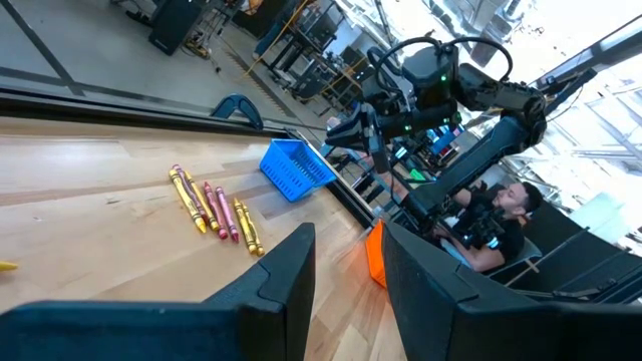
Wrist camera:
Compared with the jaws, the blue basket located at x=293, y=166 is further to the left in the image.
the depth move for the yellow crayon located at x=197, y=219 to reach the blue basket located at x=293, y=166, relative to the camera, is farther
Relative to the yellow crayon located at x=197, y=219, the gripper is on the right.
